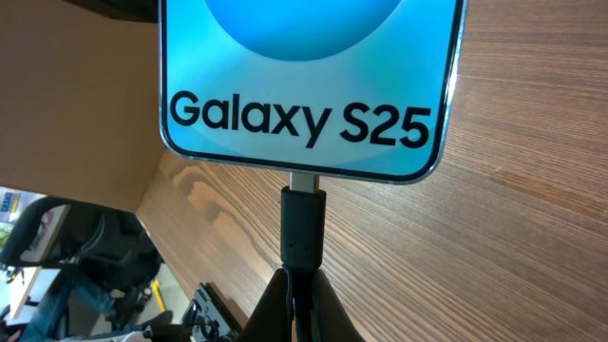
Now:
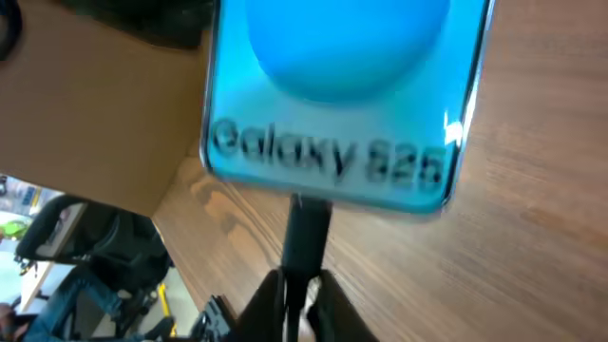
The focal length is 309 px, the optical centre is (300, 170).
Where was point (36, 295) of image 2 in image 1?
[25, 302]
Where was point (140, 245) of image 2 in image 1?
[128, 243]
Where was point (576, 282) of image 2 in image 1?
[540, 237]
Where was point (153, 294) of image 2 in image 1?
[147, 291]
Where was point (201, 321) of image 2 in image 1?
[192, 309]
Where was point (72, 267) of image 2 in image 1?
[60, 270]
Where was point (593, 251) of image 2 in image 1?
[554, 206]
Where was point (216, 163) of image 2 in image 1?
moved
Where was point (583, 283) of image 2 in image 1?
[546, 237]
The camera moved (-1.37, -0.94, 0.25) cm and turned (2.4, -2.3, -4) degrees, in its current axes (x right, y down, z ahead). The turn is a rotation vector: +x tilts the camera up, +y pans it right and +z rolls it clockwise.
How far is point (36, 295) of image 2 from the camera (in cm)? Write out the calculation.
Match in image 1: (25, 302)
Lens distortion: small
With the camera's turn undone = (25, 302) rotated by (-2.4, 2.3, 4) degrees = (33, 294)
Parallax in x = 33 − 36 = -3 px, too small to triangulate
Depth by eye ≈ 173.9 cm
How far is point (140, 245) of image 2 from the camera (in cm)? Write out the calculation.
Match in image 1: (128, 243)
Lens distortion: small
With the camera's turn undone = (128, 243) rotated by (-2.4, 2.3, 4) degrees = (137, 243)
Parallax in x = 137 − 140 = -3 px, too small to triangulate
Depth by eye ≈ 177.9 cm
